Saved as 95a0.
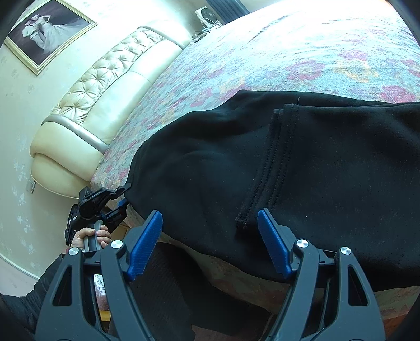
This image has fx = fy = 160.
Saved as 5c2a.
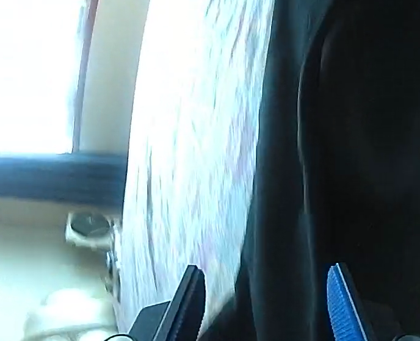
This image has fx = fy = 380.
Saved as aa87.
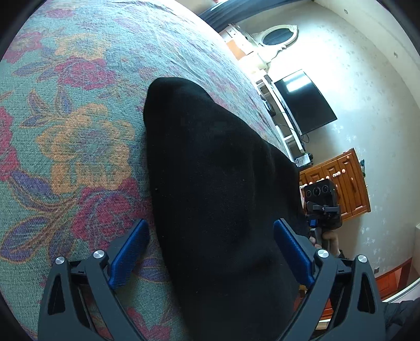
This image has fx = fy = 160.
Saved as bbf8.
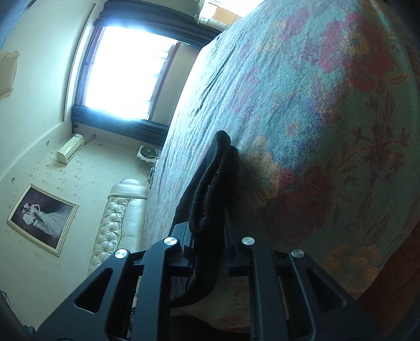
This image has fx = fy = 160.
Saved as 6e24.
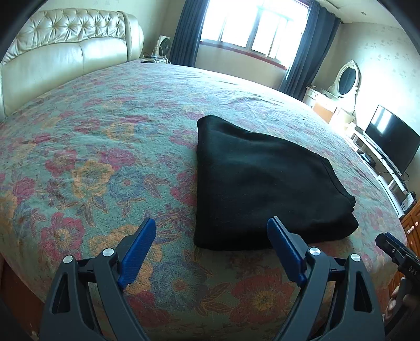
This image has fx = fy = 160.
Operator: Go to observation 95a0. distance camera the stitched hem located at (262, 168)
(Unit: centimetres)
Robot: 16.0 cm
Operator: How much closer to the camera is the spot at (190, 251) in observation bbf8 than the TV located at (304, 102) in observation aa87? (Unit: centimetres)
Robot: 142.0 cm
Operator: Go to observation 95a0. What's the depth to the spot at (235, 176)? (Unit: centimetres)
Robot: 17.9 cm
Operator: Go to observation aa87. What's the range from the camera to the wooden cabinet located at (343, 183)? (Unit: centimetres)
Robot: 111.6 cm
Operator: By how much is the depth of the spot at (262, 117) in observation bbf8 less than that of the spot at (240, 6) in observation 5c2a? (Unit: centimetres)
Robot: 25.5 cm
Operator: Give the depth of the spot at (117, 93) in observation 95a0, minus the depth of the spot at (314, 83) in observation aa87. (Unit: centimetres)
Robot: -58.2 cm
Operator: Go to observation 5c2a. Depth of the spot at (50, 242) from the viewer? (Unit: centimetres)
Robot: 316.0 cm
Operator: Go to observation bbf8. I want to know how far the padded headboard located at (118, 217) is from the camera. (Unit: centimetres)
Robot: 173.2 cm
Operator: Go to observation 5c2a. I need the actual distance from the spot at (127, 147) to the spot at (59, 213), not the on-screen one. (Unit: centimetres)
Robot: 91.1 cm
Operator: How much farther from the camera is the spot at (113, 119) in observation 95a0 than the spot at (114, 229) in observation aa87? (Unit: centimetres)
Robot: 88.3 cm
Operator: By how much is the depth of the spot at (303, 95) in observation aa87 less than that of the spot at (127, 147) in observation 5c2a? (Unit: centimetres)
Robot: 184.1 cm
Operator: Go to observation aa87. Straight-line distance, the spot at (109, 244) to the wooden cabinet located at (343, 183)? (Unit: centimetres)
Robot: 166.9 cm
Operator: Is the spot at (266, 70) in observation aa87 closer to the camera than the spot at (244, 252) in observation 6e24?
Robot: no
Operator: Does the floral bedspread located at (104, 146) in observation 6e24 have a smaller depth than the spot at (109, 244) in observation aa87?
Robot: no
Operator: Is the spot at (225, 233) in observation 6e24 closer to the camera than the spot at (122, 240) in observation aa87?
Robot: no
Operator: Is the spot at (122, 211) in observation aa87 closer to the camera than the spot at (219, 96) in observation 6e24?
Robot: yes
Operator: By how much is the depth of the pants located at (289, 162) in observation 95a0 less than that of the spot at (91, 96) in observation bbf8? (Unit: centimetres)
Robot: 256.8 cm
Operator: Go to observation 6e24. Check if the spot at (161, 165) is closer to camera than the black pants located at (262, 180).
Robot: no
